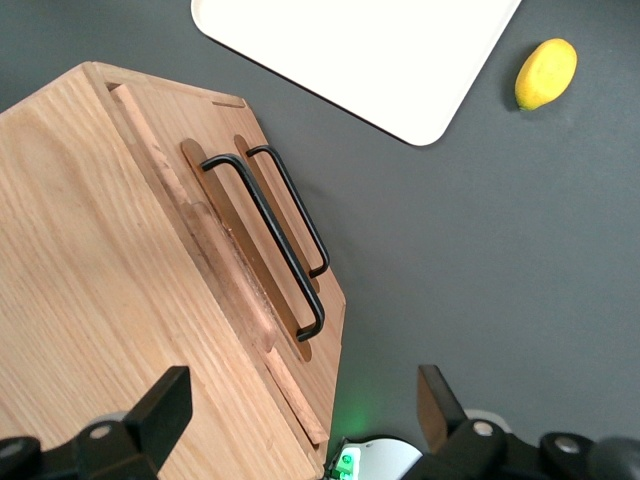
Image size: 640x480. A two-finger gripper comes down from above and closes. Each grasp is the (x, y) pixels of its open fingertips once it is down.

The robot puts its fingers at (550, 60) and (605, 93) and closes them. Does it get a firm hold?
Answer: No

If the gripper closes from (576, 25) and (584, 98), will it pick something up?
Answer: No

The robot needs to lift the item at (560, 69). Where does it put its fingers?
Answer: [[504, 71], [574, 84]]

